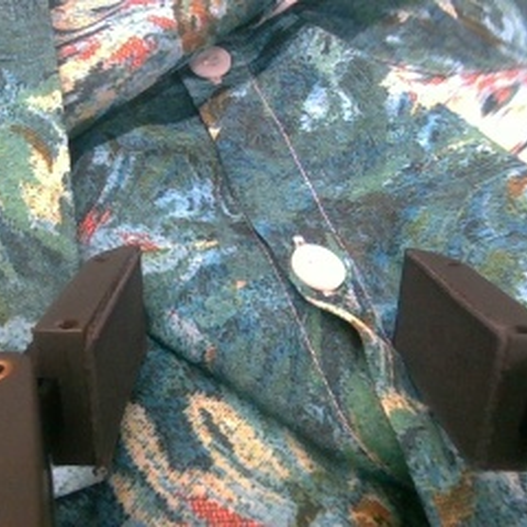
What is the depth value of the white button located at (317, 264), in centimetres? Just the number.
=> 10.1
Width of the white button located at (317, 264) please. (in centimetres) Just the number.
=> 1.1
